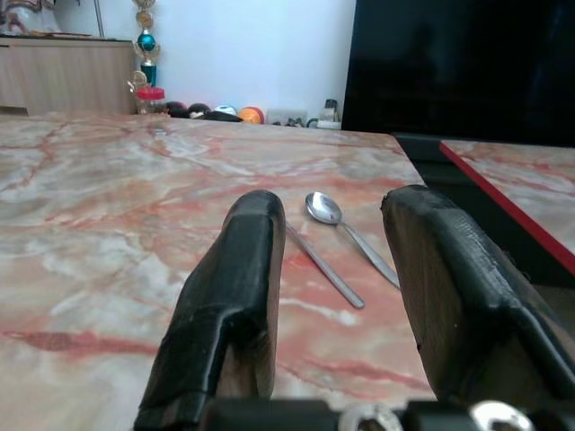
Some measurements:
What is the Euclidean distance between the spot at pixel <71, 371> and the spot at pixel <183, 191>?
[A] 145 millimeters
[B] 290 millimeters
[B] 290 millimeters
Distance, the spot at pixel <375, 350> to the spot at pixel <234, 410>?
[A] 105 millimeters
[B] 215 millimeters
[B] 215 millimeters
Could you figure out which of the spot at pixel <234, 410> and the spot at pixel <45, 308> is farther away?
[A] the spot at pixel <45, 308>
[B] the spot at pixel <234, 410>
[A] the spot at pixel <45, 308>
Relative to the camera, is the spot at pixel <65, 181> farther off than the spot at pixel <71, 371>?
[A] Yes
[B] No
[A] Yes
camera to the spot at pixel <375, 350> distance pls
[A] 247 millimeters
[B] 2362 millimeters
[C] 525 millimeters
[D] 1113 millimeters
[A] 247 millimeters
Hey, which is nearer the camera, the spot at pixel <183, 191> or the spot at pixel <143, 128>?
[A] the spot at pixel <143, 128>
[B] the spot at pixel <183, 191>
[B] the spot at pixel <183, 191>
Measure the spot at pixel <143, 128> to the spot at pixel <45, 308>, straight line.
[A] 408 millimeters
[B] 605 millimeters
[B] 605 millimeters
